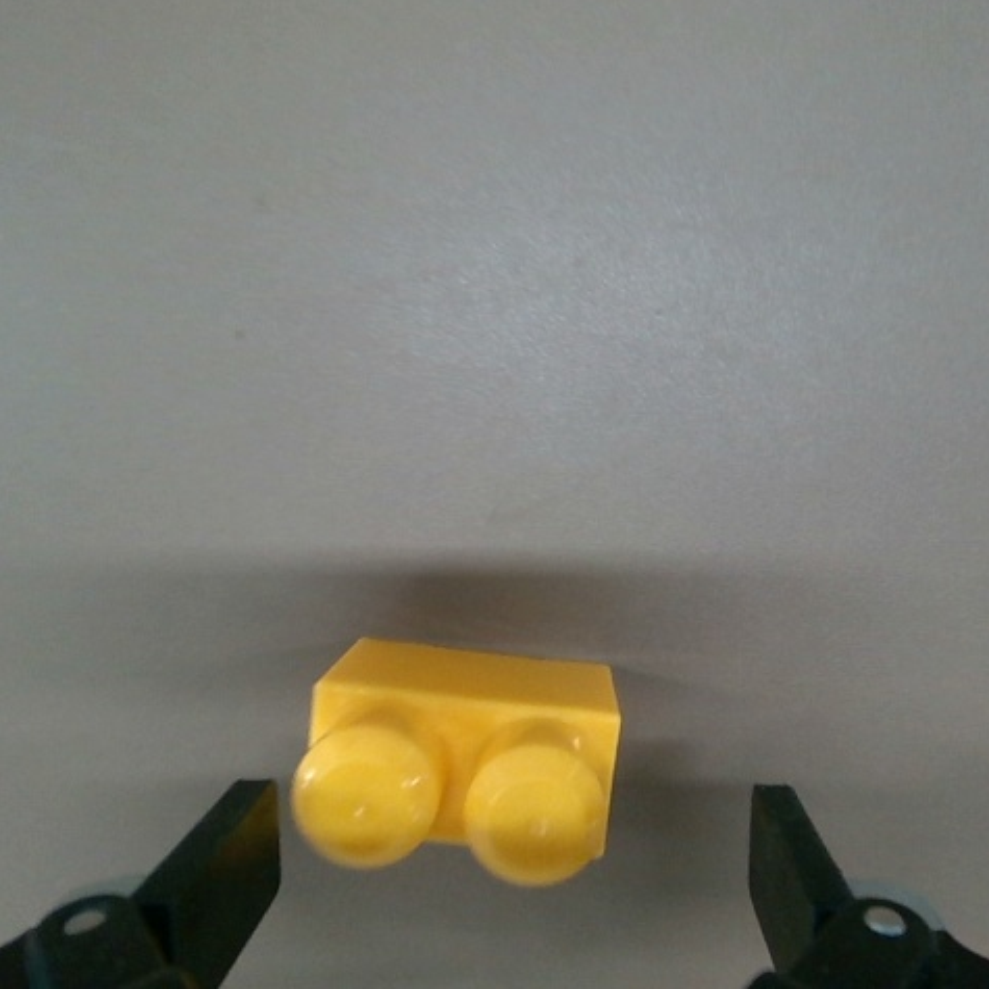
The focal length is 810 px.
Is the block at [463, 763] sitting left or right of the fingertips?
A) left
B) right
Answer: A
